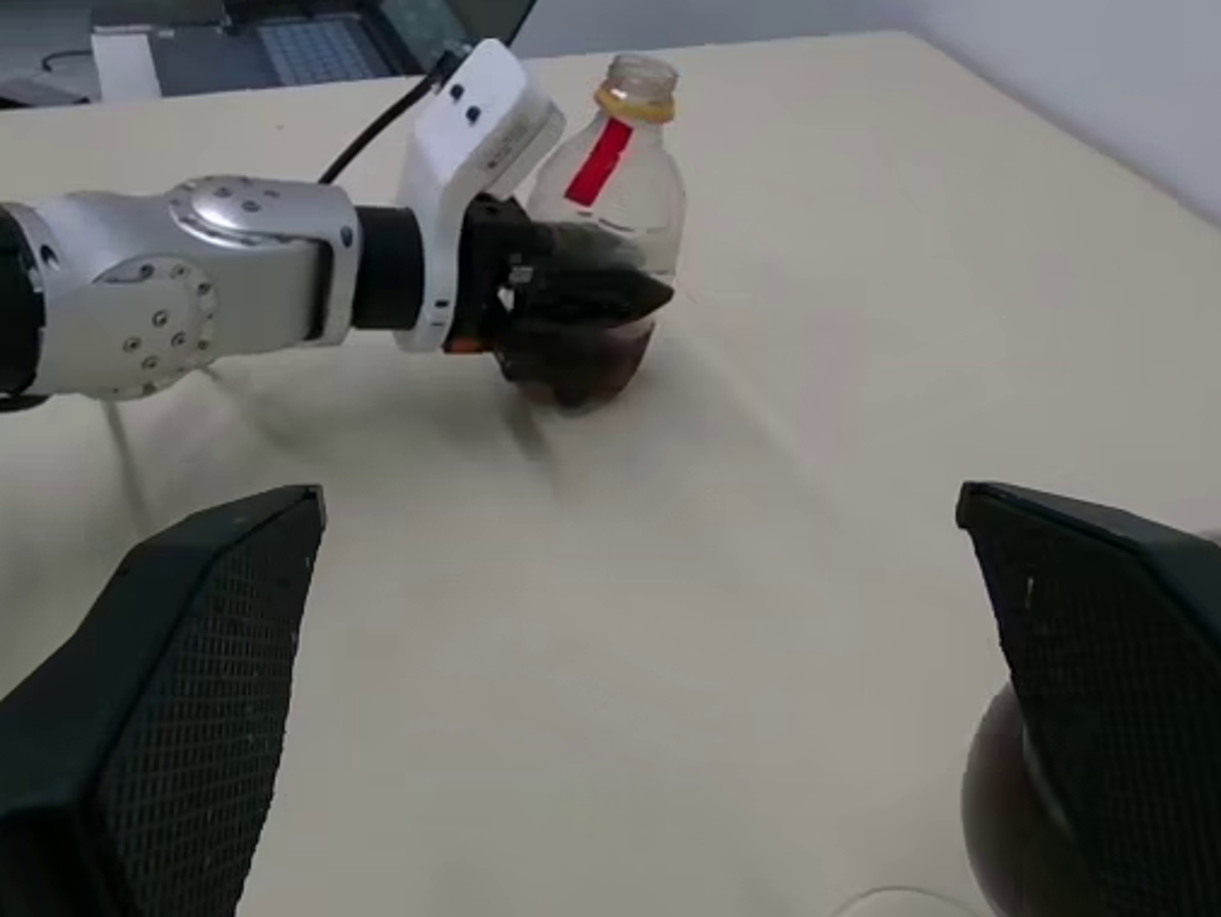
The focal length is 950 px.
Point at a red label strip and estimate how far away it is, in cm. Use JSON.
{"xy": [602, 162], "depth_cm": 37.5}
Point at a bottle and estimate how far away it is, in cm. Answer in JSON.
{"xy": [606, 235], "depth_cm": 38.2}
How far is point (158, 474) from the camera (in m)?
0.381
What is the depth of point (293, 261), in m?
0.327
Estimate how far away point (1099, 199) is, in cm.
64.3
